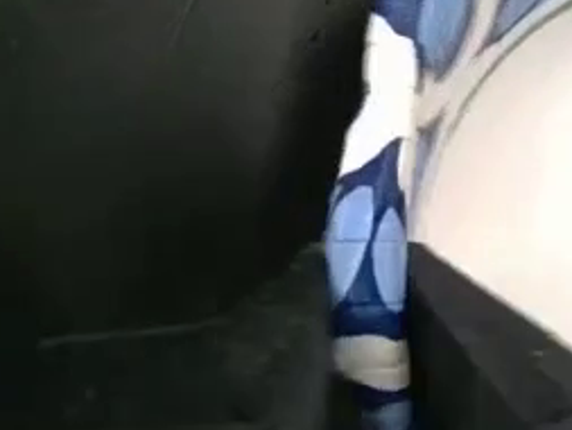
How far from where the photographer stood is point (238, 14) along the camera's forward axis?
129 mm

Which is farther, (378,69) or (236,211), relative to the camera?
(236,211)

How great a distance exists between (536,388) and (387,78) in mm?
39

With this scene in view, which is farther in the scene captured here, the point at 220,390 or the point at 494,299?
the point at 494,299

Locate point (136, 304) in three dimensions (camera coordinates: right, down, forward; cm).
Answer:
(-2.6, 1.5, 13.0)

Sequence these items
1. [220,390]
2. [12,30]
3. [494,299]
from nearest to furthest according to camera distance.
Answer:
[220,390] → [494,299] → [12,30]

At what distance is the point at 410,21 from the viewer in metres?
0.086

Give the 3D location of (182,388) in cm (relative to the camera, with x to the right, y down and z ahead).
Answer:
(-0.9, 1.5, 6.6)

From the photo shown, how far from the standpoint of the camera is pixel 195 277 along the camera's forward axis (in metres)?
0.131

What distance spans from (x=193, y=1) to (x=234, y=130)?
0.024 metres

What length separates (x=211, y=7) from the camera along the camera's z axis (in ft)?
0.420

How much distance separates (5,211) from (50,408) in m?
0.035

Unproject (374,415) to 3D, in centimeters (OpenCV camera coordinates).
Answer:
(1.1, 2.5, 9.3)

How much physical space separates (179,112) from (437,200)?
4.7cm

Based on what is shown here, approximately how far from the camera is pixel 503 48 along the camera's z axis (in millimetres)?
124

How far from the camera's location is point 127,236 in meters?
0.129

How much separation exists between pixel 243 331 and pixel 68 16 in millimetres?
74

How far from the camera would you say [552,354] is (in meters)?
0.072

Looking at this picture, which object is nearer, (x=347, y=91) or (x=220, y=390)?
(x=220, y=390)

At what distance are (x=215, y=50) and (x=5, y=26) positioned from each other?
3.6 cm

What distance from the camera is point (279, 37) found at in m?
0.130

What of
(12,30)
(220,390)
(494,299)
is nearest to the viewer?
(220,390)

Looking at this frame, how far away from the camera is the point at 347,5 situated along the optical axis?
131mm
